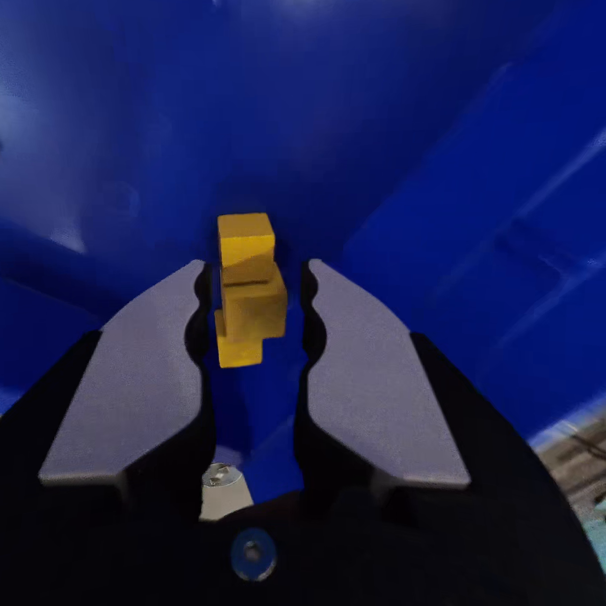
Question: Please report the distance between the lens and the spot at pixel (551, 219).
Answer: approx. 4.6 inches

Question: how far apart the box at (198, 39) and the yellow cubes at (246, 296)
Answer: approx. 3.4 inches

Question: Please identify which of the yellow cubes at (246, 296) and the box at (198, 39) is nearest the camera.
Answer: the box

